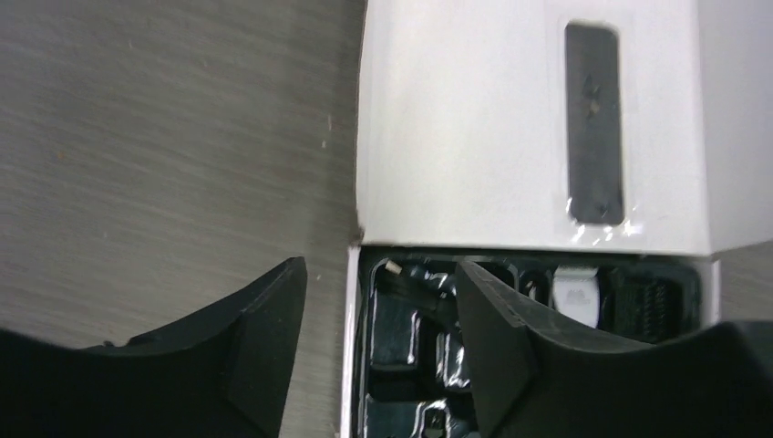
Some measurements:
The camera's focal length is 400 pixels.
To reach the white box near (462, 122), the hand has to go right.
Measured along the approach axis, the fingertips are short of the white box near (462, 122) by 13.7 centimeters.
